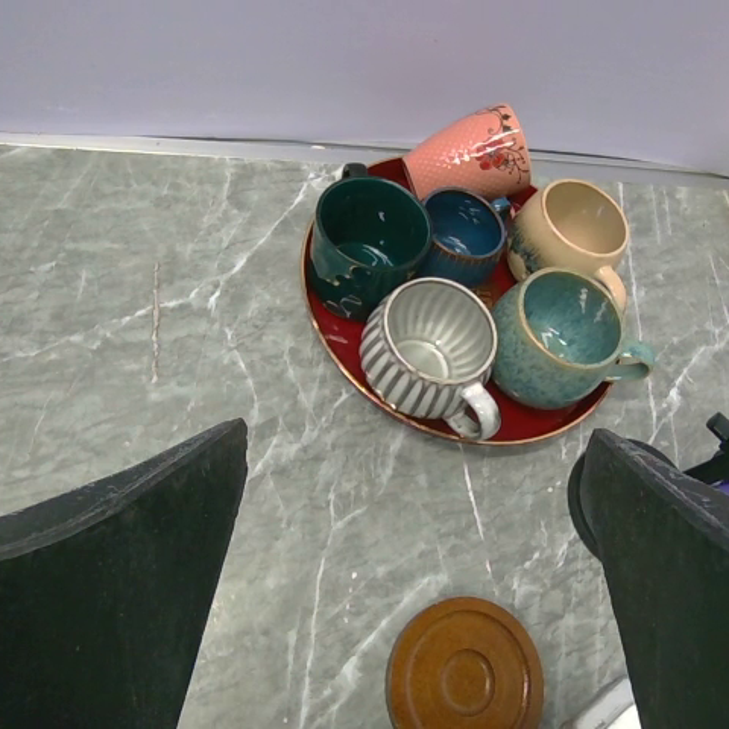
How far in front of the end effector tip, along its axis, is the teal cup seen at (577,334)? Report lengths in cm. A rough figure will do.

26

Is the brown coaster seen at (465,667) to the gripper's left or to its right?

right

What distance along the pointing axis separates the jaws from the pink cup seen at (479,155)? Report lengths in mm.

393

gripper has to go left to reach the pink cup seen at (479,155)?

No

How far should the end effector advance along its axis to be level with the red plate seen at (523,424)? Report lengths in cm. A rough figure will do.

20

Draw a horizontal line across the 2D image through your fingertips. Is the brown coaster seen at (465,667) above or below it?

Below

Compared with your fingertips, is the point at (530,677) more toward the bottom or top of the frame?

Bottom

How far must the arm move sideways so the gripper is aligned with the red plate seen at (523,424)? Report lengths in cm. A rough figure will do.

7 to the right

